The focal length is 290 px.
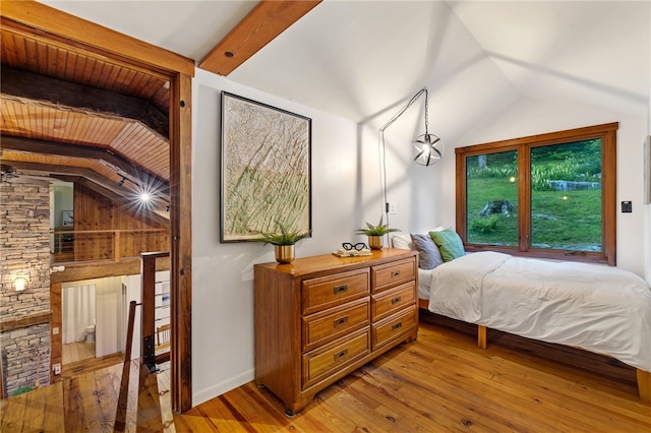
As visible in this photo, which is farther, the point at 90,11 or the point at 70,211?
the point at 70,211

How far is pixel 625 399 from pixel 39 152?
596cm

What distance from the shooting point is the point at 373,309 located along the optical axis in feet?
7.36

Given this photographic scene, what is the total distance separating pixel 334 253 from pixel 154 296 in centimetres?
151

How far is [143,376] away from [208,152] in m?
1.78

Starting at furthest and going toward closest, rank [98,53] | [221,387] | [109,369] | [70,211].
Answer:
[70,211] → [109,369] → [221,387] → [98,53]

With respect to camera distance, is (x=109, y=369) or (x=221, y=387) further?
(x=109, y=369)

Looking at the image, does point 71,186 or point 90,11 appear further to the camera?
point 71,186

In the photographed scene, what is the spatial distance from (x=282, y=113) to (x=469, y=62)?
75.1 inches

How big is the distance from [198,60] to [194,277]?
1.37 meters

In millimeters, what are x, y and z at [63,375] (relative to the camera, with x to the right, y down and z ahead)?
(-5331, 3240, 5859)

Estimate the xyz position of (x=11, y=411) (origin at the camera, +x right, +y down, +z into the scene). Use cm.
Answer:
(-187, 116, 171)

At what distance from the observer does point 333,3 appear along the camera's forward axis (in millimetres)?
1701

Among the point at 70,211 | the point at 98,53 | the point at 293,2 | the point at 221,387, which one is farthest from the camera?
the point at 70,211

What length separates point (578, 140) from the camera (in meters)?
3.41

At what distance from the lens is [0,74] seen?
184 centimetres

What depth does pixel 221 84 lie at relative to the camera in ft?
6.36

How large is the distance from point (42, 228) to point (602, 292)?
7.64m

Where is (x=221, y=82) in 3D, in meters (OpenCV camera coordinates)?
(-0.70, -0.90, 1.94)

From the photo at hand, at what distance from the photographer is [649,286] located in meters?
2.33

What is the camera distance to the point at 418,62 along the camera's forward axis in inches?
96.9

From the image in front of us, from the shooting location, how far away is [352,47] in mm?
2064

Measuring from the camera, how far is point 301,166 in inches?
93.6
